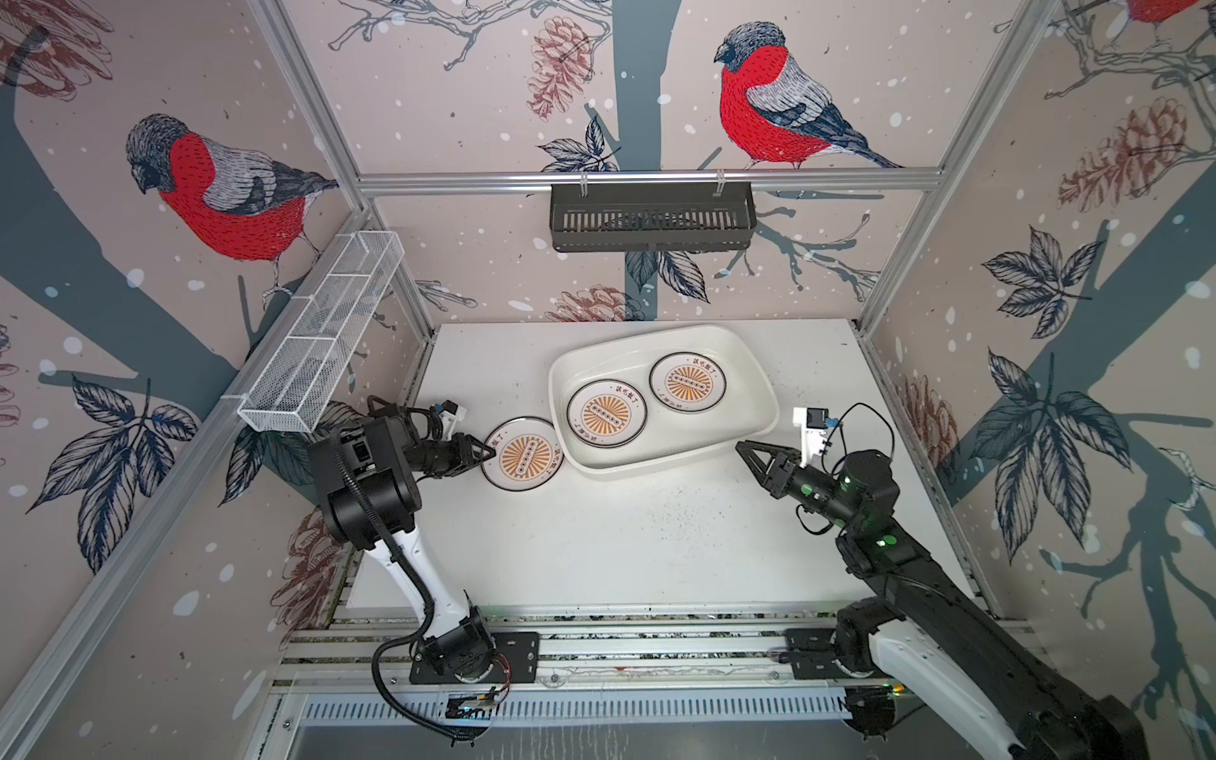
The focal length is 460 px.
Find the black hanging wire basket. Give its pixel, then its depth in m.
(584, 216), 0.954 m
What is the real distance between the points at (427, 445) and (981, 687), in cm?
84.9
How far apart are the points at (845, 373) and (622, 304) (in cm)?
59.1
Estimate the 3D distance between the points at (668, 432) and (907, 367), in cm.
59.9
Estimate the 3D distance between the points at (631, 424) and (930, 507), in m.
0.624
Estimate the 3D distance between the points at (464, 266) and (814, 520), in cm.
95.8
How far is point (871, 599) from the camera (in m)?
0.685
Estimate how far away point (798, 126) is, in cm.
89.4
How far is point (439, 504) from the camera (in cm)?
93.1
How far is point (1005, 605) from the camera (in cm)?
82.6
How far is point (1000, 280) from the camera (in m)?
0.797
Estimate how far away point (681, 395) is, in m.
1.060
